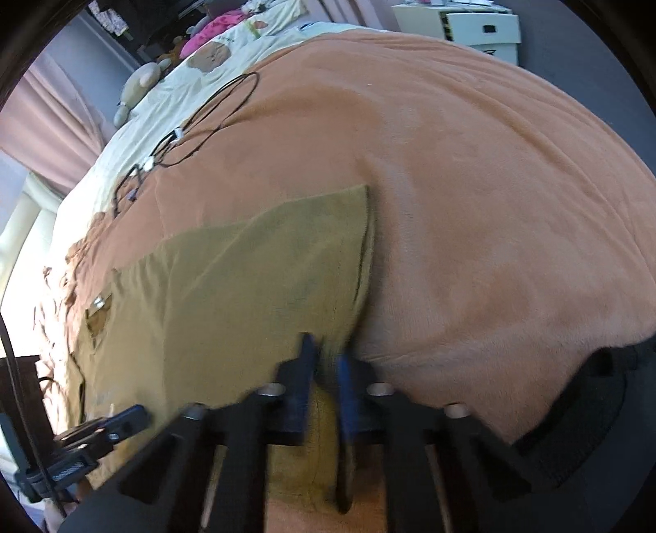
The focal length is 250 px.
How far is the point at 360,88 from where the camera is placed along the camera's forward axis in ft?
0.72

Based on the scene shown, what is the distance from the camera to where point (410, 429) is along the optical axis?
0.07 metres

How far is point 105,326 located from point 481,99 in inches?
21.44

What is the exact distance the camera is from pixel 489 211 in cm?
13.8

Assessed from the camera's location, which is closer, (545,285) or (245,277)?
(545,285)

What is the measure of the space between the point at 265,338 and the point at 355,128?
0.19 metres

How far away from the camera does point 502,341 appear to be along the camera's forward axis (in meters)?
0.11

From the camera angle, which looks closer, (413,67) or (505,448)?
(505,448)

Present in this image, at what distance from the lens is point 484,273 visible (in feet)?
0.42

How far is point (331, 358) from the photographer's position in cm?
13.3

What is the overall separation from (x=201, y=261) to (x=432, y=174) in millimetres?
198

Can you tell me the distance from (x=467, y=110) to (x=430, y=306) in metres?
0.19

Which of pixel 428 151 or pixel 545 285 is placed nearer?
pixel 545 285

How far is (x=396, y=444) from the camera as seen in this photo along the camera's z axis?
62 mm

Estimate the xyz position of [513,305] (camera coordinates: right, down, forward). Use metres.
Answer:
(0.099, 0.014, 0.113)

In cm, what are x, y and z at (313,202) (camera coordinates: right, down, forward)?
(-1.0, -5.5, 18.0)

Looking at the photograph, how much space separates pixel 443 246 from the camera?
14.2cm
